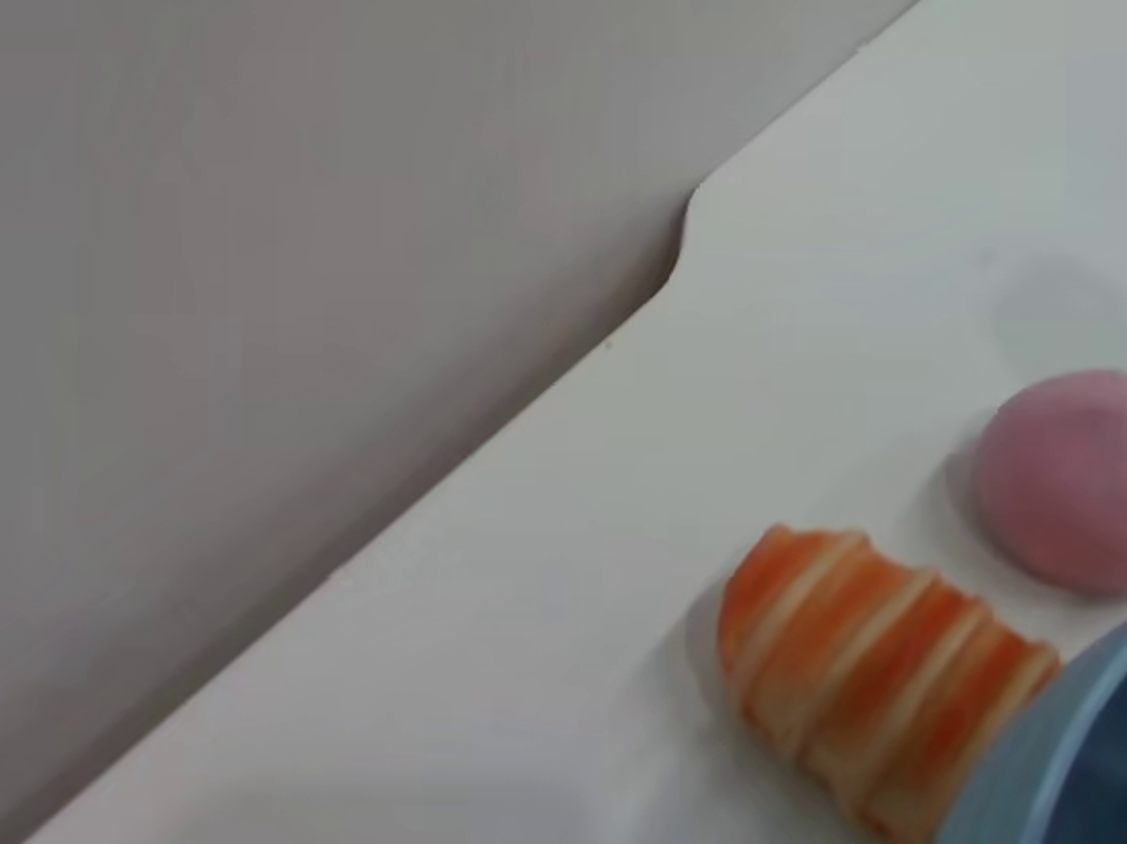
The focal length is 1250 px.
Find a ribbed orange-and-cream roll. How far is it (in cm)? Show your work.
Location: (879, 678)
Opposite edges: (792, 762), (934, 570)
Span in pixels = sqrt((934 - 792)^2 + (762 - 570)^2) = 239 px
Real span: about 6.0 cm
Depth = focal length * real span / span in pixels = 1250 * 6.0 / 239 = 31.4 cm
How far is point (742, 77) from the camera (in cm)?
44.5
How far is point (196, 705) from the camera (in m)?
0.334
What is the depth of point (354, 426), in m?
0.373
